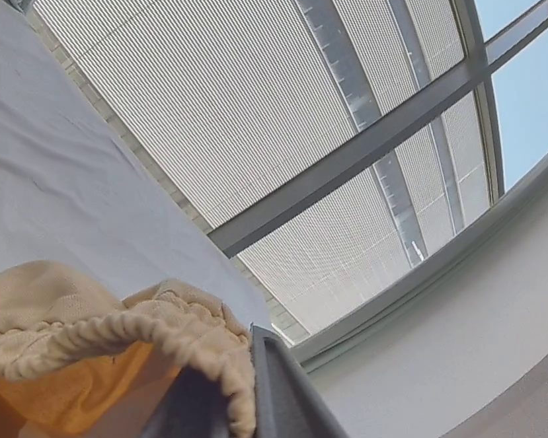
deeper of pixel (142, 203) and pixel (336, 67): Pixel (336, 67).
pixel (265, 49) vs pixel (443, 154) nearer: Pixel (265, 49).
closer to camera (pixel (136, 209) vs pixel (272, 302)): Pixel (136, 209).
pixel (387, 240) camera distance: 1.95 meters.
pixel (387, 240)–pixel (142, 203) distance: 1.43 meters.
